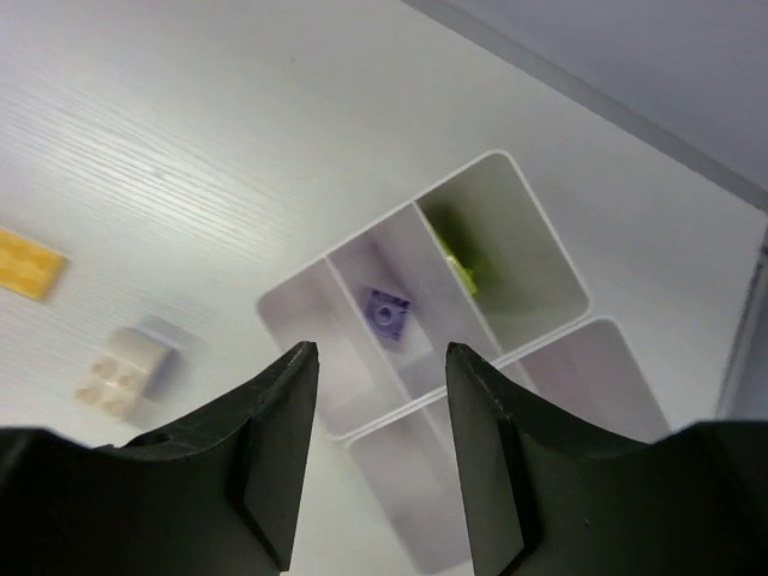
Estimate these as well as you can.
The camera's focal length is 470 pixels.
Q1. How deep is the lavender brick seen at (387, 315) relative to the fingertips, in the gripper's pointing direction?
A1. The lavender brick seen at (387, 315) is 0.119 m ahead.

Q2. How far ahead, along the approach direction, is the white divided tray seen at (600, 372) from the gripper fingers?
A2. Roughly 0.055 m.

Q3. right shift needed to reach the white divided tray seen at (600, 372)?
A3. Yes

